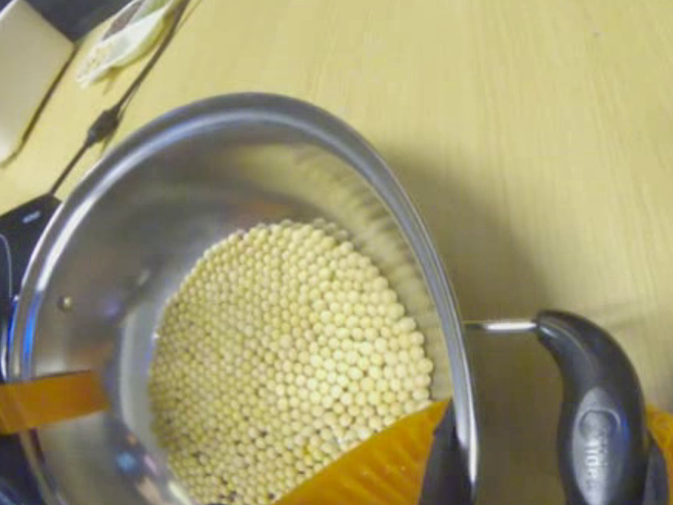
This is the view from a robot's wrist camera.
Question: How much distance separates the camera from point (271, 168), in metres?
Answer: 0.221 metres

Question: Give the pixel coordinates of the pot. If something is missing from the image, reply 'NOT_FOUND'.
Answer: (165, 193)

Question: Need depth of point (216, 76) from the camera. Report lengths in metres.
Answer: 0.394 metres

